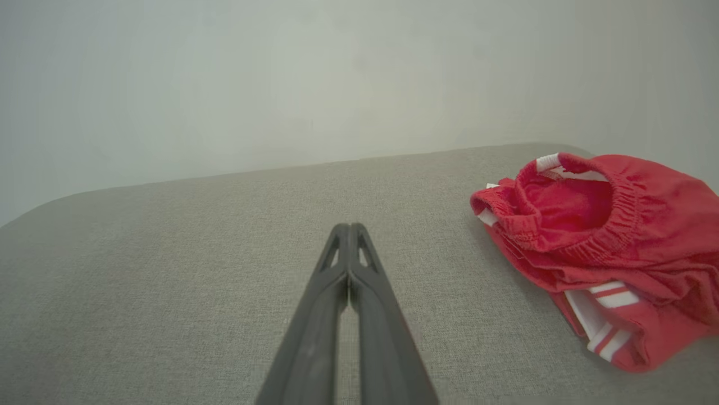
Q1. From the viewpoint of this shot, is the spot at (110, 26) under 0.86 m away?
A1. yep

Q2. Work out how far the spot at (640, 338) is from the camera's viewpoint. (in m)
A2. It's roughly 0.14 m from the lens.

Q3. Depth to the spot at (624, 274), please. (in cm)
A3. Around 16 cm.

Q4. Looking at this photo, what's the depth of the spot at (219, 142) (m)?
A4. The spot at (219, 142) sits about 0.62 m away.

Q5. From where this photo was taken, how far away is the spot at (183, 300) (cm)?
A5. 24 cm from the camera.

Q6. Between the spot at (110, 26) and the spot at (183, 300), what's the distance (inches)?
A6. It's about 24 in.

